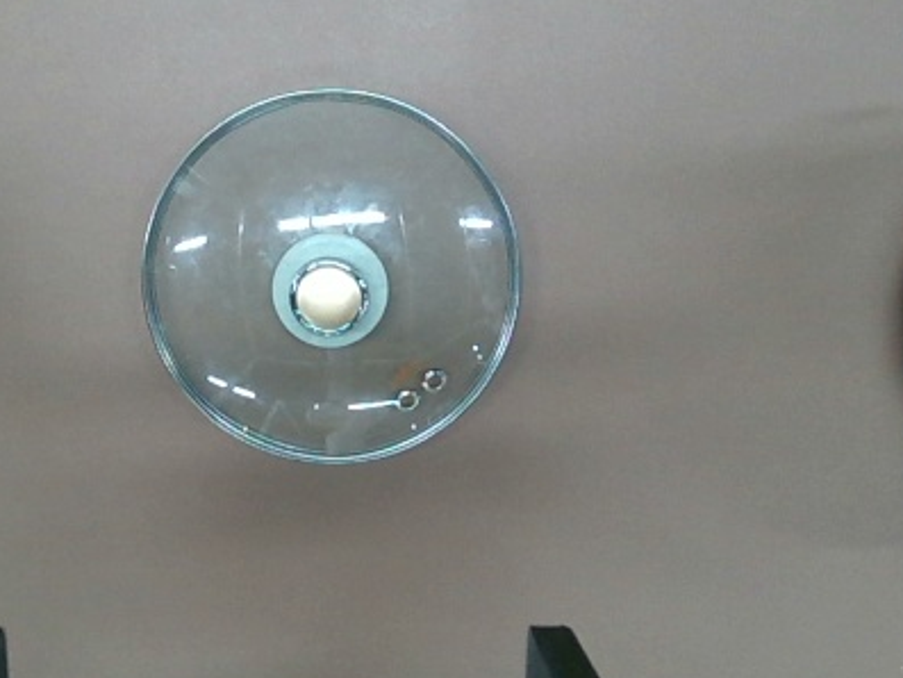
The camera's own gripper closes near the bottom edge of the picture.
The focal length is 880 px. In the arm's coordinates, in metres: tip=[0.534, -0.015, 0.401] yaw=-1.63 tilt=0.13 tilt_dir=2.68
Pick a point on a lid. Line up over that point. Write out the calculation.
Lid: pixel (330, 271)
Where the gripper would land: (338, 296)
Gap right in the image ≈ -0.004 m
Gap up in the image ≈ 0.014 m
Image right, in the arm's axes = (cos(yaw), sin(yaw)) = (cos(-1.63), sin(-1.63)) = (-0.059, -0.998)
Image up, in the arm's axes = (-sin(yaw), cos(yaw)) = (0.998, -0.059)
Move = gap right × image right + gap up × image up = -0.004 × (-0.059, -0.998) + 0.014 × (0.998, -0.059) = (0.014, 0.003) m
Target = tip + move = (0.534, -0.015) + (0.014, 0.003) = (0.548, -0.012) m
Length of the move = √(0.014² + 0.003²) = 0.014 m
Lined up already (within 0.02 m)? 0.014 < 0.02, so yes
